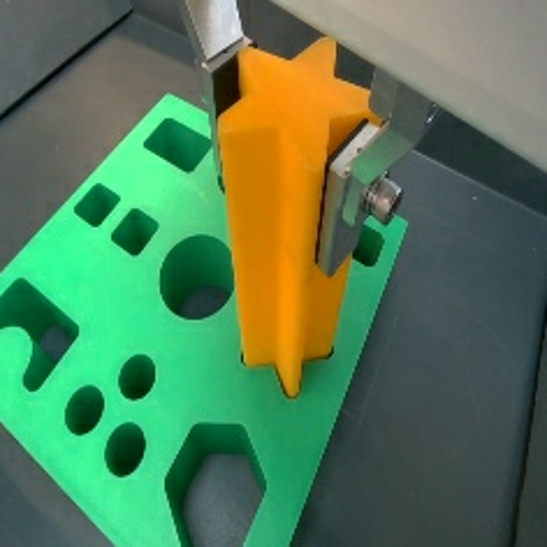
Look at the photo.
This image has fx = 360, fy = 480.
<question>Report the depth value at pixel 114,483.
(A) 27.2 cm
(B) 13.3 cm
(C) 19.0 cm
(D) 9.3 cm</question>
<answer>(C) 19.0 cm</answer>
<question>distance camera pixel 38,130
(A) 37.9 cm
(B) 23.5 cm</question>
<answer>(A) 37.9 cm</answer>
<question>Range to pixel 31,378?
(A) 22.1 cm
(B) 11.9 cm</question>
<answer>(A) 22.1 cm</answer>
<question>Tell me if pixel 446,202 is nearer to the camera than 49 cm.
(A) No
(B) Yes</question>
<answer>(B) Yes</answer>
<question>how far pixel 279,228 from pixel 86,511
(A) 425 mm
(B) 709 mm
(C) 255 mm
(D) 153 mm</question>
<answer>(D) 153 mm</answer>
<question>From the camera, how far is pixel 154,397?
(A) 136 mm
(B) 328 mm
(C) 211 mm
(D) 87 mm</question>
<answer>(C) 211 mm</answer>
